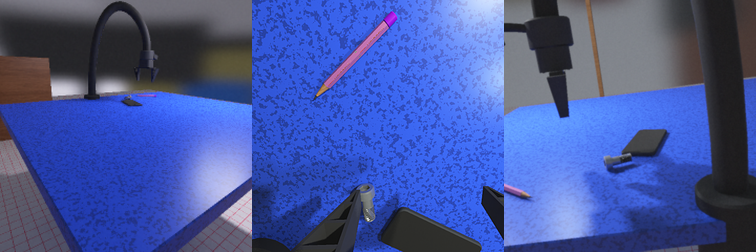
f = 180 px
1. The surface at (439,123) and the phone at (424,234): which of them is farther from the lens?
The phone at (424,234)
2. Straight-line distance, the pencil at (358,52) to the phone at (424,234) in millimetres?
265 mm
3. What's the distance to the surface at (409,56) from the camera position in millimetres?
206 mm
